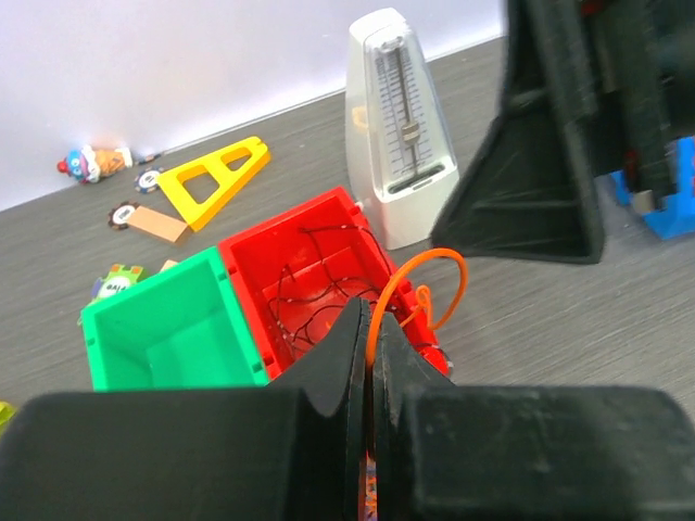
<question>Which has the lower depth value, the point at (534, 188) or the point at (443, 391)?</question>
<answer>Closer: the point at (443, 391)</answer>
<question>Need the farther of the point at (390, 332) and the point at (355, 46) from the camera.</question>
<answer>The more distant is the point at (355, 46).</answer>
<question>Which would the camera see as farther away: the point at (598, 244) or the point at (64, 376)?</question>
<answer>The point at (64, 376) sits farther back.</answer>
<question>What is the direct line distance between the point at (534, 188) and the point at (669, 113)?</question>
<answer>~52 millimetres</answer>
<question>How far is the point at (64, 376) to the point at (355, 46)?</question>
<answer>Just about 399 millimetres.</answer>
